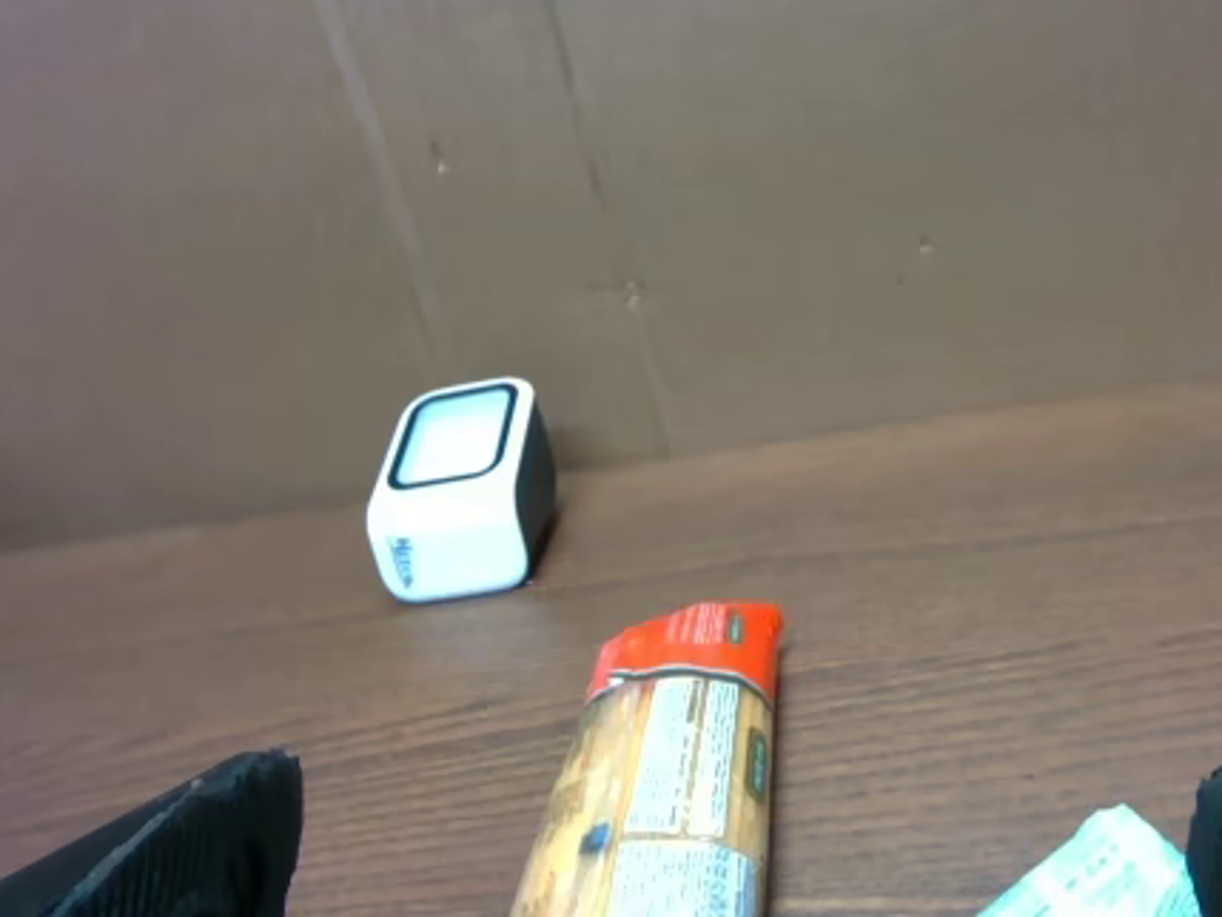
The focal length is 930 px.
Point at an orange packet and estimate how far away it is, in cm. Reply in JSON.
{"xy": [662, 813], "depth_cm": 29.9}
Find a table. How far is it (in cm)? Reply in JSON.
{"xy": [1046, 602], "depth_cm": 41.5}
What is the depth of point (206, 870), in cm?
7.8
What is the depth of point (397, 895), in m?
0.339
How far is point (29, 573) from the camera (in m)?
0.717
